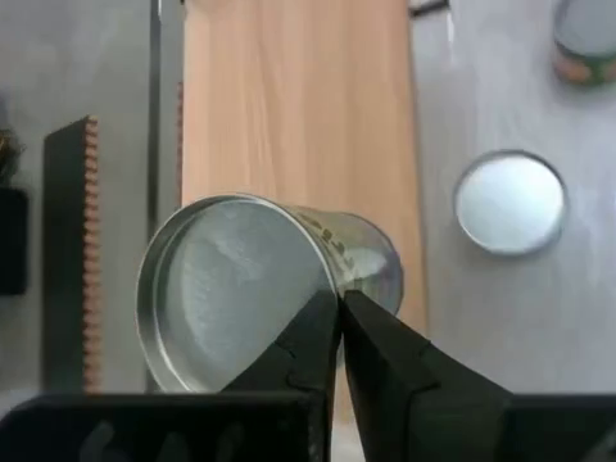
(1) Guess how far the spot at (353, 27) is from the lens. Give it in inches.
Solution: It's about 10.9 inches away.
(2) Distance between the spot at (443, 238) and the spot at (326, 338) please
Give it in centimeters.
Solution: Close to 32.8 centimeters.
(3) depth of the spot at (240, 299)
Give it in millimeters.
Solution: The depth is 123 millimeters.
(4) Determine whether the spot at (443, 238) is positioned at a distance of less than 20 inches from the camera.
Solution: Yes.
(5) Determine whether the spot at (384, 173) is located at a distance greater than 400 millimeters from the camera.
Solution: No.
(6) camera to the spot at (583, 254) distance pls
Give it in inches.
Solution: It's roughly 12.9 inches from the lens.
